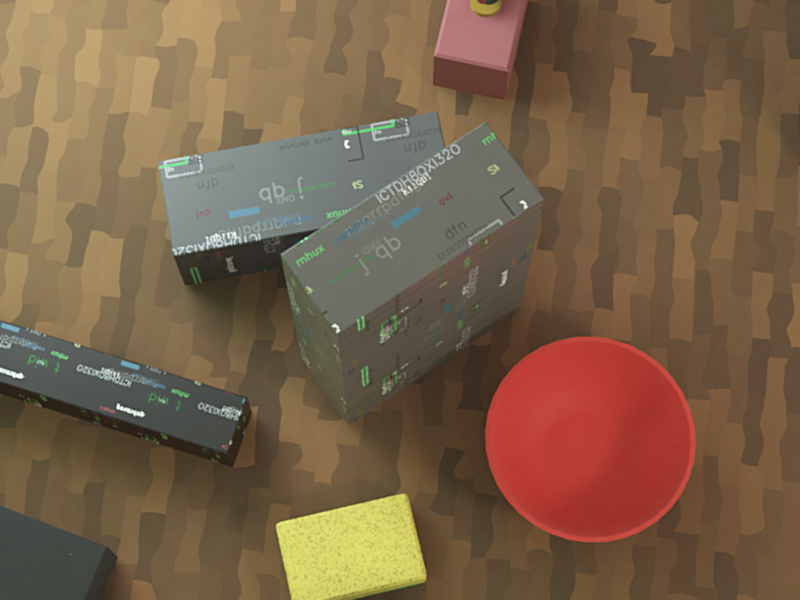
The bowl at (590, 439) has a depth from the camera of 1.2 meters.
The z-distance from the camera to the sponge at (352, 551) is 1.2 meters.
